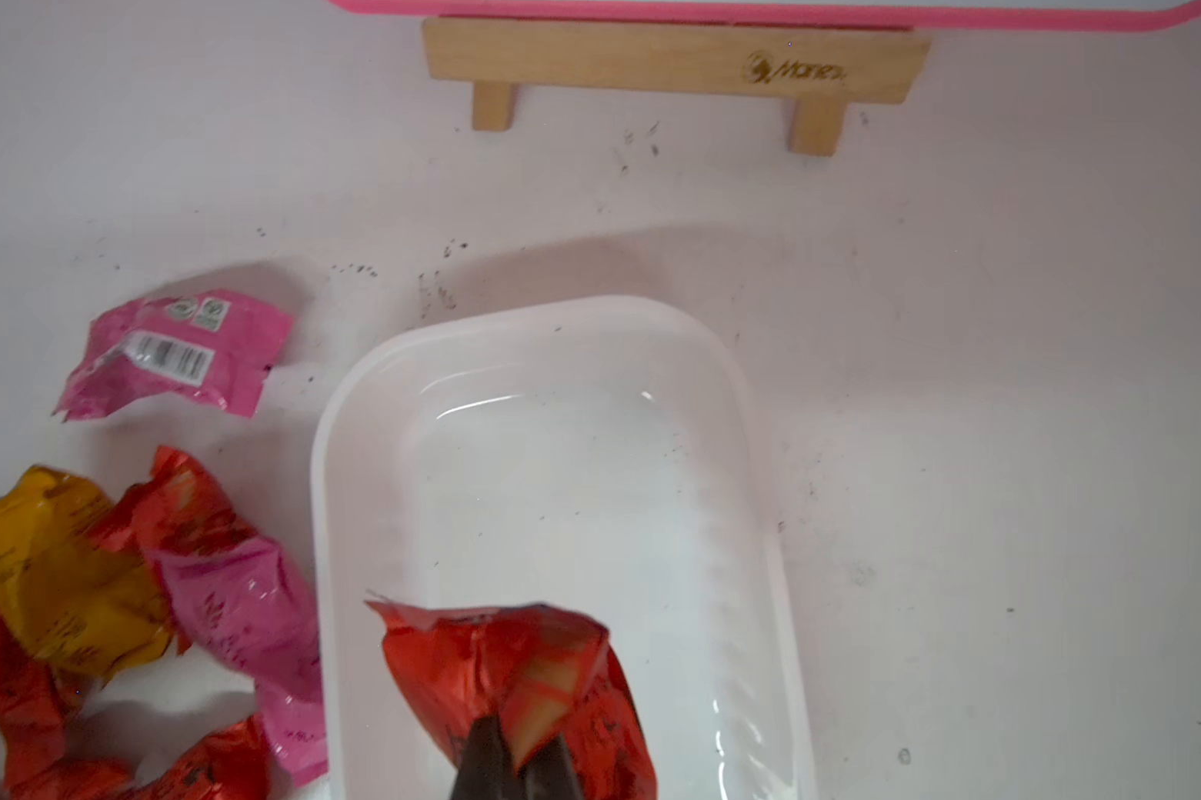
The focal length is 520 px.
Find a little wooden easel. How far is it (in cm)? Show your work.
Pixel: (829, 70)
Edge pixels: (441, 79), (907, 94)
Size in the image = √((907 − 441)² + (94 − 79)²) = 466 px
True size ≈ 19.2 cm
Depth = focal length × true size / size in the image = 520 × 19.2 / 466 = 21.4 cm
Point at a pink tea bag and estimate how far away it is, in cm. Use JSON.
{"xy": [198, 345], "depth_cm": 23.3}
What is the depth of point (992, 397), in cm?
23.3
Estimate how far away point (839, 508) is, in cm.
23.6
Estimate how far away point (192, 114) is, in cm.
29.8
